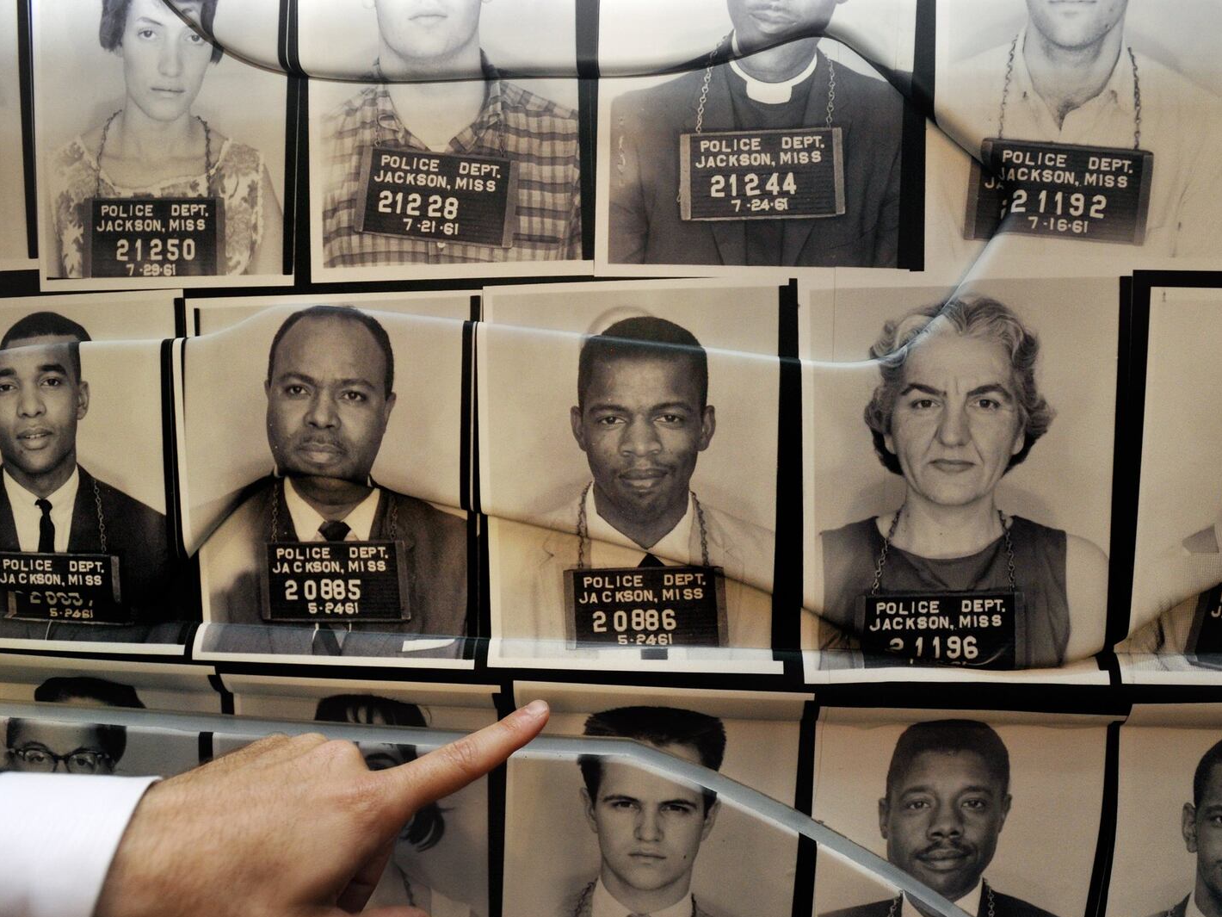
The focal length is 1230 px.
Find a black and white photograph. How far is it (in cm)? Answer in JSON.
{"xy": [959, 480], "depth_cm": 54.3}
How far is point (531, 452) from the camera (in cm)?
55.7
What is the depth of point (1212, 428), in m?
0.54
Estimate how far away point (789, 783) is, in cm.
55.4
